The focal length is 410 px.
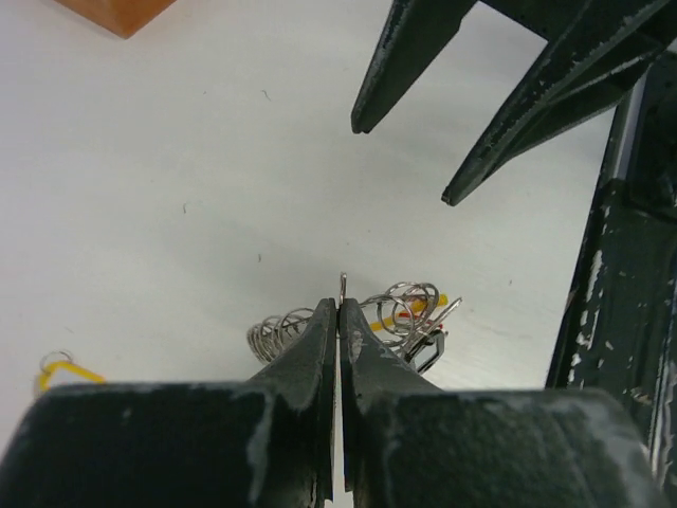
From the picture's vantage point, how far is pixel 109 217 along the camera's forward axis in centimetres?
33.1

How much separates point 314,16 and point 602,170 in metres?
0.324

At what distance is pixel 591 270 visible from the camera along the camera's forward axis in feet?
1.067

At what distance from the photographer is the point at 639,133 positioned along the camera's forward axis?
0.372 m

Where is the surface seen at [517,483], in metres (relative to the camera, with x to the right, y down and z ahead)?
(0.012, 0.016, 0.029)

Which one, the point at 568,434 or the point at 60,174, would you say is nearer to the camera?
the point at 568,434

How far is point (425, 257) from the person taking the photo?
0.325 meters

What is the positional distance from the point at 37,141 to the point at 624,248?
0.507 m

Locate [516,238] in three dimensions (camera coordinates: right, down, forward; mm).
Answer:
(140, -12, 335)

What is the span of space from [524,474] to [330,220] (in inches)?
12.20

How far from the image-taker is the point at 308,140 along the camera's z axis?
367 millimetres

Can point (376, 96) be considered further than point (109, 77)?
No

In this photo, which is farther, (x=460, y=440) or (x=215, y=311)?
(x=215, y=311)

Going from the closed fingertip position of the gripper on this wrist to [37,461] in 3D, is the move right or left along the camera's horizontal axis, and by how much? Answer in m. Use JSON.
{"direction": "left", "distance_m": 0.020}

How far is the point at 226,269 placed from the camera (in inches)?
12.43

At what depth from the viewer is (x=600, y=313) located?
0.310m

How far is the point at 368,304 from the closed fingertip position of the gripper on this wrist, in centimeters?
15.9

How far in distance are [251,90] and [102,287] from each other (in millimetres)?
218

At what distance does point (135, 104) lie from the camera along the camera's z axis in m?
0.378

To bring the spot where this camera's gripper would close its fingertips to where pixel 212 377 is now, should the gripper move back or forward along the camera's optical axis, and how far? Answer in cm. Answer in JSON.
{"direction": "forward", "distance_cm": 13.4}

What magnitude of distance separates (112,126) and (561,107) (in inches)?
14.46

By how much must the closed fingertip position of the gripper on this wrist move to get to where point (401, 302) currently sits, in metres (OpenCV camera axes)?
(0.043, 0.016, 0.151)

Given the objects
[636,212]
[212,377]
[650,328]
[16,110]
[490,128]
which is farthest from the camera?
[16,110]

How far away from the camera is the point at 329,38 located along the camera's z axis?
42.0cm

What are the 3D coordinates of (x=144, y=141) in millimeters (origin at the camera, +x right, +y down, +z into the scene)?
(-177, -99, 362)

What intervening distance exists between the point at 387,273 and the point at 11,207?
1.014ft

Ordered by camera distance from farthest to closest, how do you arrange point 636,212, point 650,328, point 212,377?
point 636,212 → point 650,328 → point 212,377
